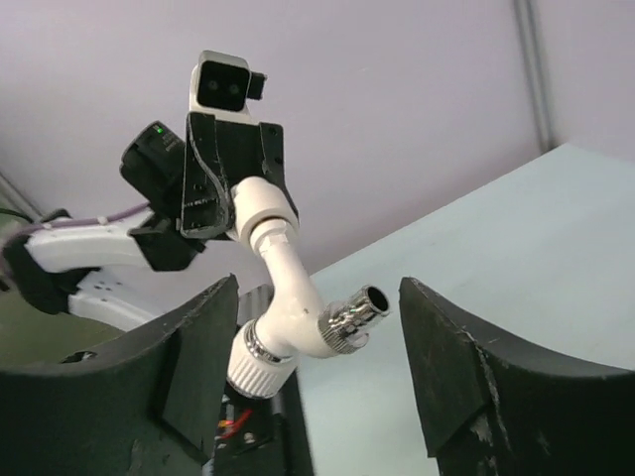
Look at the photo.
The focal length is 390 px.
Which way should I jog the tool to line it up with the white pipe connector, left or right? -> To bring the tool in line with the white pipe connector, nudge it left.
